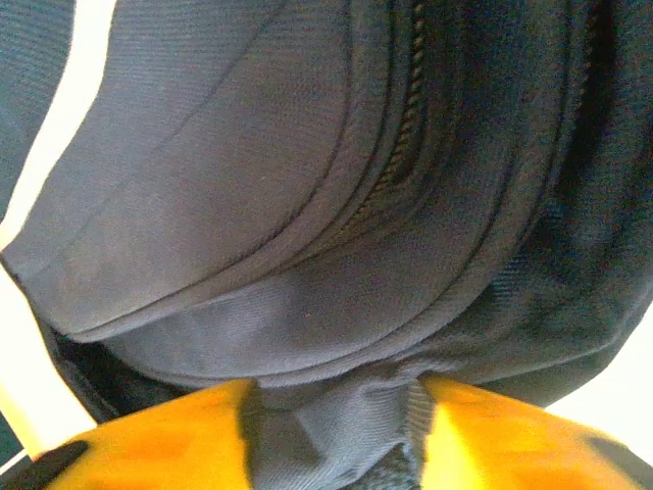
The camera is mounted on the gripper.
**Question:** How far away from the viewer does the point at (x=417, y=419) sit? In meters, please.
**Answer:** 0.084 m

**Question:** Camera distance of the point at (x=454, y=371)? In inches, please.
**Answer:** 4.0 in

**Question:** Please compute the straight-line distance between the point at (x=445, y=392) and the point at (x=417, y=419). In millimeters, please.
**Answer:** 10 mm

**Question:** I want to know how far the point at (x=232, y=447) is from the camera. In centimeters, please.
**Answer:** 6.9 cm

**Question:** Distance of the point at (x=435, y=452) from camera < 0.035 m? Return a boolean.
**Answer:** False

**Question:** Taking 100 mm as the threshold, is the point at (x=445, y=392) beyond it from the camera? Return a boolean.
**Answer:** False

